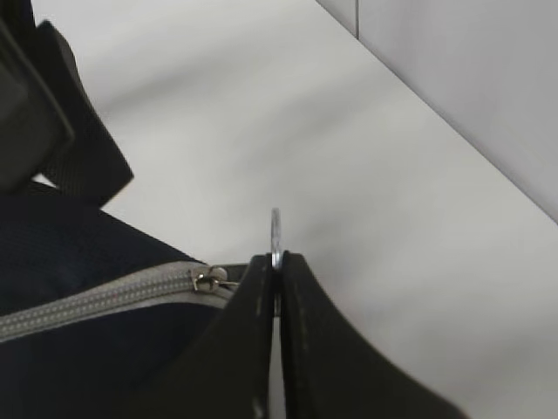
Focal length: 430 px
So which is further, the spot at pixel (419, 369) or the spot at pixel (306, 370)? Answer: The spot at pixel (419, 369).
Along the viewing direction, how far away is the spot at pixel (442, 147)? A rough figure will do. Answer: About 34 centimetres.
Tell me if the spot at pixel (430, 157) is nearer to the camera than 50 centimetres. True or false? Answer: true
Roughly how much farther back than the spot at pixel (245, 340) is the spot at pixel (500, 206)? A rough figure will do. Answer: Roughly 23 centimetres farther from the camera.
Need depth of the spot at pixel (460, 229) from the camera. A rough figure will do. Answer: Estimated at 30 centimetres.
